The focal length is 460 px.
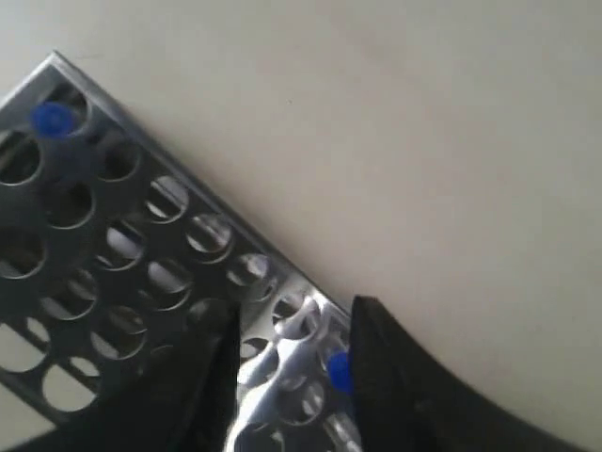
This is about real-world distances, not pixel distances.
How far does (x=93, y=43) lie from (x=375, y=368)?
254 millimetres

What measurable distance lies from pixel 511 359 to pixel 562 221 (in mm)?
100

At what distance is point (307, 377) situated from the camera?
8.00 inches

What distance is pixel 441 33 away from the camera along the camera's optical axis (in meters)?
0.306

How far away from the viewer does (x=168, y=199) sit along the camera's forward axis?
0.192 meters

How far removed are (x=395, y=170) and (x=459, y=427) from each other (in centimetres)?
24.3

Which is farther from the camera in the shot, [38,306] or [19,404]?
[19,404]

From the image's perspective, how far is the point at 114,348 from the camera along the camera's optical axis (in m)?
0.191

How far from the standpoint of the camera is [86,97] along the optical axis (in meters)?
0.186

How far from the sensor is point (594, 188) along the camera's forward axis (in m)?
0.325

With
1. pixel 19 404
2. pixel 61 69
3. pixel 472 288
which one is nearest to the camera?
pixel 61 69

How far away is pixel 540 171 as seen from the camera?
31.8 cm

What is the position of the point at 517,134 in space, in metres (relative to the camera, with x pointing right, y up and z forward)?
(0.147, 0.049, 0.315)

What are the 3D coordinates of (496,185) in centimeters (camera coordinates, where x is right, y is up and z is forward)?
(13.2, 1.4, 31.2)

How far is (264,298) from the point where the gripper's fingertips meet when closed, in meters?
0.081

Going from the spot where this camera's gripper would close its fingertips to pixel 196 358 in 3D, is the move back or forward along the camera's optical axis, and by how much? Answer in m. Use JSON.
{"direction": "back", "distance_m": 0.035}

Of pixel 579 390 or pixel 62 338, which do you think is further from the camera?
pixel 579 390

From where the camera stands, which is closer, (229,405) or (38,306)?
(229,405)

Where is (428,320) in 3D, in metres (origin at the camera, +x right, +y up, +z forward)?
(0.084, -0.074, 0.304)

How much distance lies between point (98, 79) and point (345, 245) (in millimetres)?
177

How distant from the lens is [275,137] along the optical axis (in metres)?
0.286

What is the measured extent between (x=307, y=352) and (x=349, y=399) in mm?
29

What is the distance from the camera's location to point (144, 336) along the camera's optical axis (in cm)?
19.3

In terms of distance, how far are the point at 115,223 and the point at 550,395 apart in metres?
0.304

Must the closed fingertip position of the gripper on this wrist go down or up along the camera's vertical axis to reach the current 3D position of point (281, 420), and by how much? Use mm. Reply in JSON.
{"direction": "down", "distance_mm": 61}

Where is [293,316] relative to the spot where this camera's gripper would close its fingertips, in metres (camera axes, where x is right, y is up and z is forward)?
(-0.002, -0.016, 0.082)

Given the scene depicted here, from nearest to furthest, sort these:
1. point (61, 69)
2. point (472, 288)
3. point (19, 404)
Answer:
point (61, 69), point (19, 404), point (472, 288)
